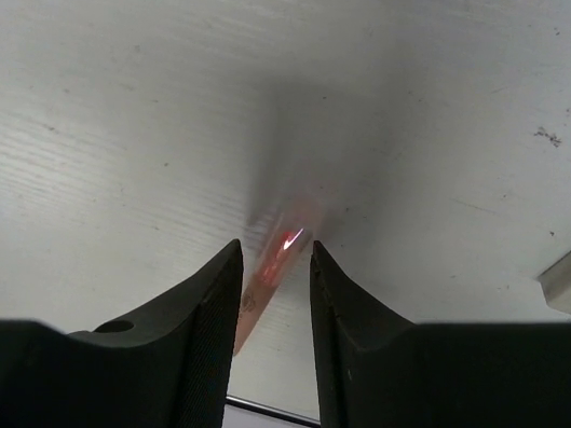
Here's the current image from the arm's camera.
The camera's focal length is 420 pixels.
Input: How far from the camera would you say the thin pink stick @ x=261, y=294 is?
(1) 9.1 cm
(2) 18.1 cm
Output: 2
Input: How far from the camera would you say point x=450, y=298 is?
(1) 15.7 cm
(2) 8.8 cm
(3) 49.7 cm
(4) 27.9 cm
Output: 1
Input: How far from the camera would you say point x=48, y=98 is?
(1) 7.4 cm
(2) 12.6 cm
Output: 2
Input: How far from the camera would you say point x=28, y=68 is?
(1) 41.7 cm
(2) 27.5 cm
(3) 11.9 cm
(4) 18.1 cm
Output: 3
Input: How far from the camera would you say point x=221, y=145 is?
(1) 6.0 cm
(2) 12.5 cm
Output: 2
